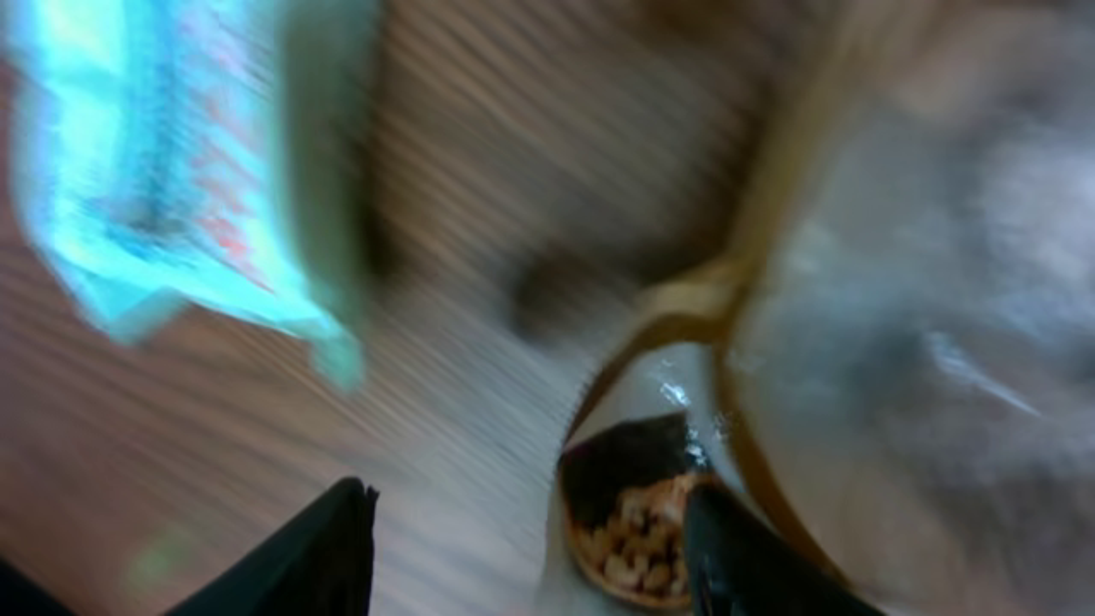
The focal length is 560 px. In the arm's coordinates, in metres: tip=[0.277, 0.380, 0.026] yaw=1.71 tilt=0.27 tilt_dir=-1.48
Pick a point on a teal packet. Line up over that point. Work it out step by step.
Teal packet: at (192, 101)
Spot straight below the gripper: (582, 405)
Offset right in the image: about -0.066 m
Offset up in the image: about 0.064 m
Image right, in the arm's axes = (cos(yaw), sin(yaw)) = (cos(1.71), sin(1.71)) = (-0.139, 0.990)
Image up, in the arm's axes = (-sin(yaw), cos(yaw)) = (-0.990, -0.139)
Move = offset right * image right + offset up * image up = -0.066 * (-0.139, 0.990) + 0.064 * (-0.990, -0.139) = (-0.054, -0.074) m
New position = tip + move = (0.277, 0.380) + (-0.054, -0.074) = (0.223, 0.306) m
Distance to move = sqrt((-0.054)^2 + (-0.074)^2) = 0.092 m
Lined up before the move (within 0.02 m)? 0.092 >= 0.02, so no
